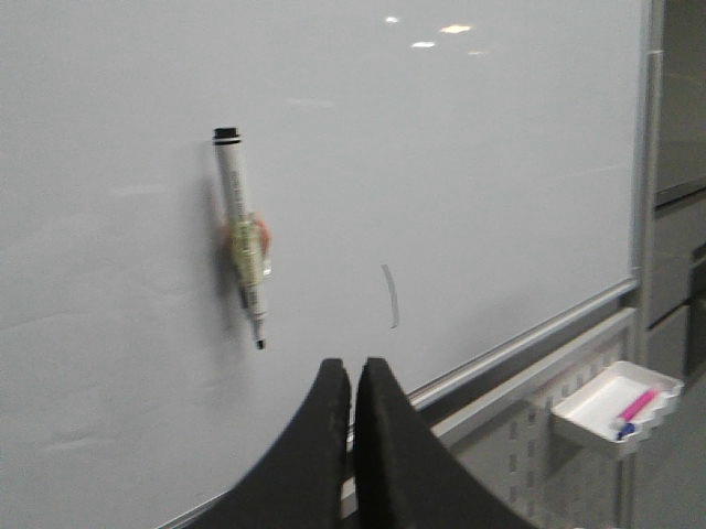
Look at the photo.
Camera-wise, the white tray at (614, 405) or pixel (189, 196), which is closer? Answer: Pixel (189, 196).
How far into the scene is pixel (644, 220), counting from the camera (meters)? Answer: Roughly 0.748 m.
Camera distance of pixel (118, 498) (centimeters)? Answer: Roughly 31.3 cm.
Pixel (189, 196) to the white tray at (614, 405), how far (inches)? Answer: Roughly 24.8 in.
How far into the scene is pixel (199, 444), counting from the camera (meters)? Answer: Roughly 0.342 m.
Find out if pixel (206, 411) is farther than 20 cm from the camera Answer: Yes.
